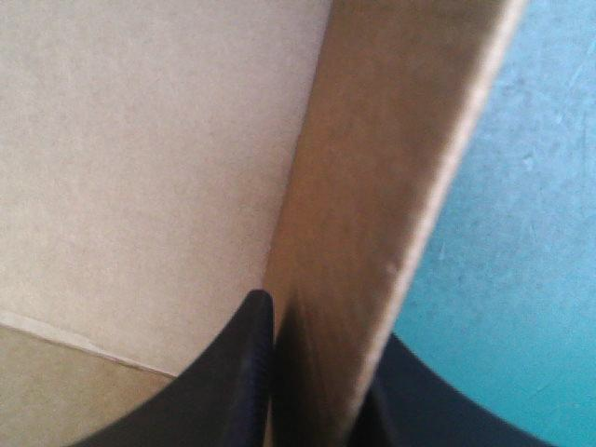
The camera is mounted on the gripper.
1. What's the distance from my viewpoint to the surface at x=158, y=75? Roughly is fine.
17 centimeters
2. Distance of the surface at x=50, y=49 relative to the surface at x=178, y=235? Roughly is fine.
8 centimeters
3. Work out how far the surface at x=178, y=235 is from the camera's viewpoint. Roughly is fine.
18 centimeters
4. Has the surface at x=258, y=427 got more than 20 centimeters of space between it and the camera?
No
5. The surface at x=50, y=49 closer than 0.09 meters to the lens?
No
